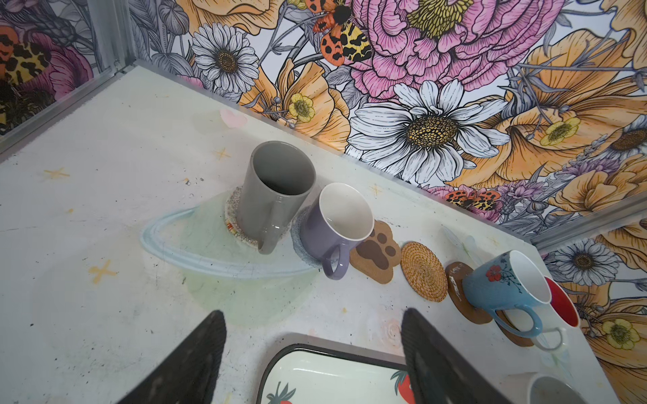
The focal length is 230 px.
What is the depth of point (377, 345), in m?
0.33
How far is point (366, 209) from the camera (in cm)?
33.9
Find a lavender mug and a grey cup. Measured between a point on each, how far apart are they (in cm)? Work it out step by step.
Lavender mug: at (338, 237), depth ≈ 28.8 cm
Grey cup: at (281, 175), depth ≈ 32.1 cm
Offset across the image ≈ 10.7 cm
Depth offset = 32.1 − 28.8 = 3.3 cm
Straight-line distance = √(offset across the image² + depth offset²) = √(10.7² + 3.3²) = 11.2 cm
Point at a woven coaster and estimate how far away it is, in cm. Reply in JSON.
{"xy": [423, 270], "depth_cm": 43.5}
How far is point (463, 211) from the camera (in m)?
0.65
